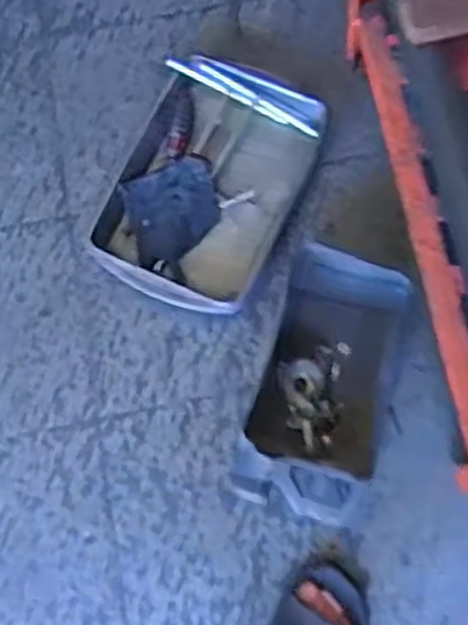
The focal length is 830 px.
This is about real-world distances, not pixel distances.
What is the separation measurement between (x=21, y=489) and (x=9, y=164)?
0.47 m

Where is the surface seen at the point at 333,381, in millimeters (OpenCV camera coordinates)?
(135, 93, 1112)

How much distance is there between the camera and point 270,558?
3.531 feet

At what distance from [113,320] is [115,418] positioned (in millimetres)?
136

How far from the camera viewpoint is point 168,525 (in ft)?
3.60

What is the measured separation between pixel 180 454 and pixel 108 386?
13.8cm

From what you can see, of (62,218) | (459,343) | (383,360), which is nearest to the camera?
(459,343)

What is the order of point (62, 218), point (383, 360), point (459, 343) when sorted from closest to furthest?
point (459, 343) → point (383, 360) → point (62, 218)

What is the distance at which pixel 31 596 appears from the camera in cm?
109.7

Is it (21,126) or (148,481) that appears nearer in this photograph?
(148,481)

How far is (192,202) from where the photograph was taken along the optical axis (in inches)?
46.32

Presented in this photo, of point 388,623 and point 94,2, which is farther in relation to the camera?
point 94,2

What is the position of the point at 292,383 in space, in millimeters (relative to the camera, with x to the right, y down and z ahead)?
(77, 93, 1087)

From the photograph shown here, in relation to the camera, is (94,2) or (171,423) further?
(94,2)

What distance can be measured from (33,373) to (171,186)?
0.32 m

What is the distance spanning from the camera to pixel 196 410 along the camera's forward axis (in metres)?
1.13

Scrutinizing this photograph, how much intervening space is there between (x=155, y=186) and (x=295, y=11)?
0.35 meters

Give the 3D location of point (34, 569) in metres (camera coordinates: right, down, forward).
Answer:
(-0.253, 0.327, 1.101)

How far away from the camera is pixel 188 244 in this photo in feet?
3.85

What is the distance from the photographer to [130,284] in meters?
1.17

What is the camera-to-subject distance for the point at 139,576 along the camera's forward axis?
3.555 feet

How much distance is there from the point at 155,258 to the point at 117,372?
0.17 m

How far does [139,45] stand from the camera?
1269 mm
